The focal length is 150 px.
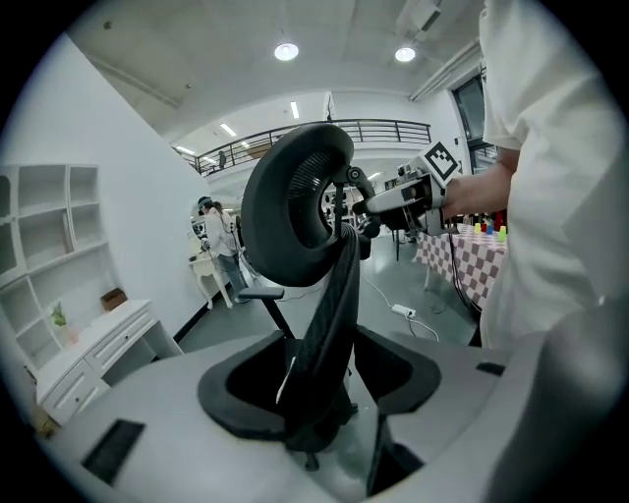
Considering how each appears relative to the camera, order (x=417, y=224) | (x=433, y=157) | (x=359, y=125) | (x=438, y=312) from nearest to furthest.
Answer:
(x=433, y=157), (x=417, y=224), (x=438, y=312), (x=359, y=125)

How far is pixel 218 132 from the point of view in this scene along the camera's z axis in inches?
195.91

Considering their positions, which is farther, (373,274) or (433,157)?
(373,274)

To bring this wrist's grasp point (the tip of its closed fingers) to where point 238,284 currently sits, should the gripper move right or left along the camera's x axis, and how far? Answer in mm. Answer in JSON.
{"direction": "left", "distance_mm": 1156}

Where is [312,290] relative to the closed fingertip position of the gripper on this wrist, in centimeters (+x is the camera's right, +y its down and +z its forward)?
(-7.3, 51.2, 205.7)

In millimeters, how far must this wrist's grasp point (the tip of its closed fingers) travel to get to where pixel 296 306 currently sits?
1884

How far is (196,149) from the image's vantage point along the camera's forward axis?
499.9 cm

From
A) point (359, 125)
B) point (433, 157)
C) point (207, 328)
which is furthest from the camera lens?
point (359, 125)

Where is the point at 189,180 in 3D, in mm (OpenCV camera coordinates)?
(-2062, -1175, 1821)

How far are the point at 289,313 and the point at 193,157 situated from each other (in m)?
5.981

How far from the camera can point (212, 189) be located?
413.7cm

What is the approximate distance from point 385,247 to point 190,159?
22.005ft

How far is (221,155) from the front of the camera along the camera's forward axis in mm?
4229

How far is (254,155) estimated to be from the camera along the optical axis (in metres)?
4.131

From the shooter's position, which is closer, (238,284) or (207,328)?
(207,328)

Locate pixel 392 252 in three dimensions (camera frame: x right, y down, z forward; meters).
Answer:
(1.607, 0.010, 2.923)

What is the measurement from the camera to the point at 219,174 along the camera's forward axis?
3.907m

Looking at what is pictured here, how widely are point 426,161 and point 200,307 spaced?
260.9 cm

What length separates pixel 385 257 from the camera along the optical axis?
8.997ft

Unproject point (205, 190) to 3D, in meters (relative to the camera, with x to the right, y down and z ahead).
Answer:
(-2.060, -1.168, 2.267)

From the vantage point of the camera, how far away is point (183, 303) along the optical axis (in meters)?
1.485

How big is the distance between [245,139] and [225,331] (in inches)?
212.41

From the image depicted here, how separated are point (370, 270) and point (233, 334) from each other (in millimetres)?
2178

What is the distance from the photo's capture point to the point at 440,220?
0.719 feet

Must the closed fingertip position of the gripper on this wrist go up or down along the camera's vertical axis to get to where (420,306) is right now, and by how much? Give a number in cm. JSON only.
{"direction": "down", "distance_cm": 52.2}

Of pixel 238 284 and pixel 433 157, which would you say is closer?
pixel 433 157

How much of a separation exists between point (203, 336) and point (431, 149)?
2.295 metres
